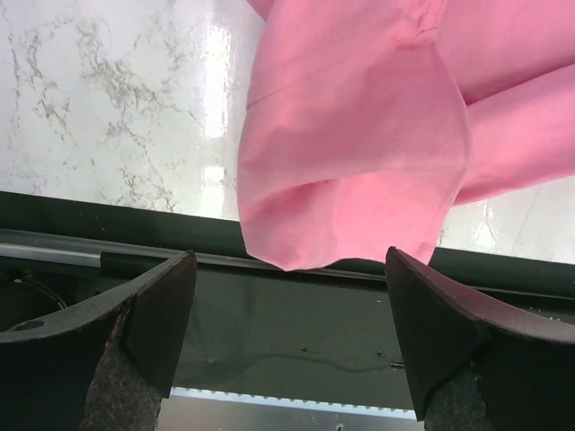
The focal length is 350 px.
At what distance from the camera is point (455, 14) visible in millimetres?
183

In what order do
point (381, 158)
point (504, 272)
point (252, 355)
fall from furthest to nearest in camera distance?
point (252, 355)
point (504, 272)
point (381, 158)

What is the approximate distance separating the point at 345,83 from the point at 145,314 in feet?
0.472

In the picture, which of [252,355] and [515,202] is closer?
[515,202]

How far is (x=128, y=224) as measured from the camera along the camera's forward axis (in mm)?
238

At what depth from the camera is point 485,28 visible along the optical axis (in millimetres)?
184

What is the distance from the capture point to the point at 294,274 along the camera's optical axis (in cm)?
25.0

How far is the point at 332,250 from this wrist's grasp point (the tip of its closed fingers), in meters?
0.088

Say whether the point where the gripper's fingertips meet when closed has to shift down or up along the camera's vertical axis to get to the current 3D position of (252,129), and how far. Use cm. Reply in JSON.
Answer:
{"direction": "up", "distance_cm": 6.3}

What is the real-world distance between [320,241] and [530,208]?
14.1cm

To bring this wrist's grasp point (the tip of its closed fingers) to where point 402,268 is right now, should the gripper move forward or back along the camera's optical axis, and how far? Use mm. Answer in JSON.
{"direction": "back", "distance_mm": 19}

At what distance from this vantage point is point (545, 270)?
0.812 ft

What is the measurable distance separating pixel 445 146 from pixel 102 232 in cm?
22.2

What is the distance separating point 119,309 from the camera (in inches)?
3.42

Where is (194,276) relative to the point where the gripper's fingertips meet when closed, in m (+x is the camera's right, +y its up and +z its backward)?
(-0.040, -0.007, -0.002)

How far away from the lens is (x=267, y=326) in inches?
10.30

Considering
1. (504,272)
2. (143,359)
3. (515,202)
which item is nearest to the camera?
(143,359)

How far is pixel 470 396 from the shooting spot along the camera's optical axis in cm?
7.9

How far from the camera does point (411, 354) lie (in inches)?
4.66

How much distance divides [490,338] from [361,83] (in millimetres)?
144

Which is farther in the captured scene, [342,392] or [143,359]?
[342,392]

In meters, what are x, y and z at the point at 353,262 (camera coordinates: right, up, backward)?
(0.043, -0.032, -0.249)

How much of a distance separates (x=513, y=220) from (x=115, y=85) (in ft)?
0.852

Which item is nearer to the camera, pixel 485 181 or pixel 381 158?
pixel 381 158

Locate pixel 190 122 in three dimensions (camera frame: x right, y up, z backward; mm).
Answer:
(-60, 55, -205)

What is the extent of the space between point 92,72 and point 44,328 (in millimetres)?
171

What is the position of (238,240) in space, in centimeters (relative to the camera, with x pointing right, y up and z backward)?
(-3.7, -1.6, -24.0)
